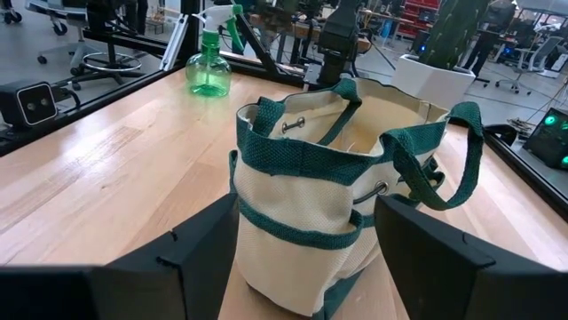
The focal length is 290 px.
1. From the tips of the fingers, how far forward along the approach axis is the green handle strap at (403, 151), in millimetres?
60 mm
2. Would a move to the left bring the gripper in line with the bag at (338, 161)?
no
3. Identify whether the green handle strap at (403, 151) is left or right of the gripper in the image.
right
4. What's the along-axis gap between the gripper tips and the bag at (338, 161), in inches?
1.6 in
